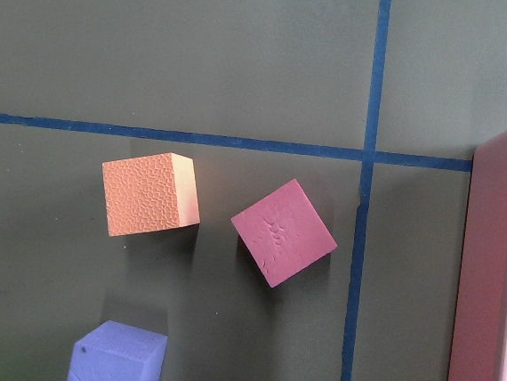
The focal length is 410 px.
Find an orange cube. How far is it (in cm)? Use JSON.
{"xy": [150, 193], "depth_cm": 32.8}
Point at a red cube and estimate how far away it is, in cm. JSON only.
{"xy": [283, 231], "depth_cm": 31.5}
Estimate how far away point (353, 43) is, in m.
0.375
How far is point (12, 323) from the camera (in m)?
0.399
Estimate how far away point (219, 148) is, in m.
0.384
